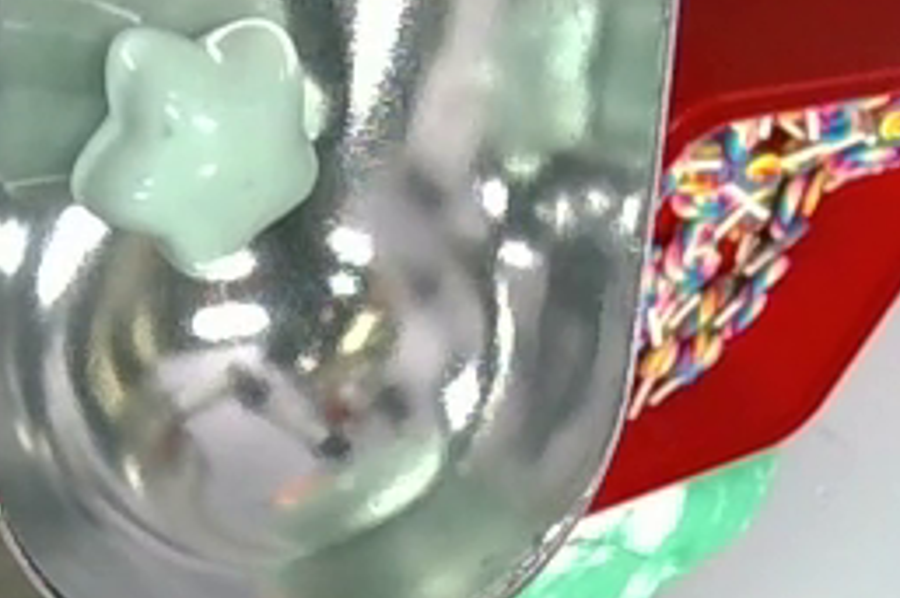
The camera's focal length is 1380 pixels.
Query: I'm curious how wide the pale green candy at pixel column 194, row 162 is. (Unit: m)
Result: 0.020 m
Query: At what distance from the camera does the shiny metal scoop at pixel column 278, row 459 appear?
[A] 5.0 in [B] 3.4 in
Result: [A]
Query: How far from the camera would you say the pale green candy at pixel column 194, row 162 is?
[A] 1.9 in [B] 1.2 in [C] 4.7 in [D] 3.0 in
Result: [C]
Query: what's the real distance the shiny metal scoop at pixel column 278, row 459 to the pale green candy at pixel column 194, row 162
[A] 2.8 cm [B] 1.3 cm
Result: [A]
